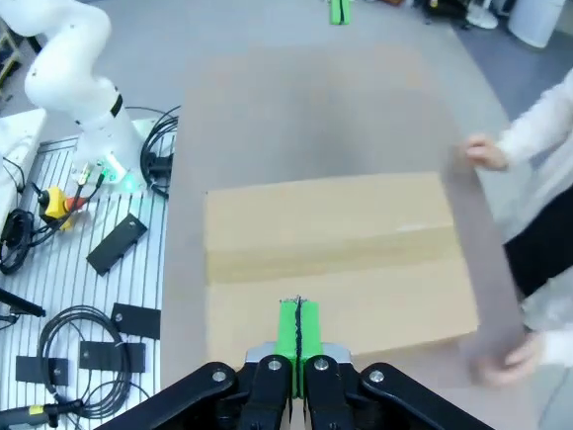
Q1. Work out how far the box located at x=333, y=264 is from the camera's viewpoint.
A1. It's about 45.2 centimeters away.

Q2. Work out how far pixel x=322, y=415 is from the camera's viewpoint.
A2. It's about 7.9 centimeters away.

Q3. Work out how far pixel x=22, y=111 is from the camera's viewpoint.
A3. It's about 205.9 centimeters away.

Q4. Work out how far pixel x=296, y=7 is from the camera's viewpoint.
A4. It's about 244.9 centimeters away.

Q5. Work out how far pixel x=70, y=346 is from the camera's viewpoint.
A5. It's about 63.0 centimeters away.

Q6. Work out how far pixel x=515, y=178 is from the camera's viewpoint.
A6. It's about 167.6 centimeters away.

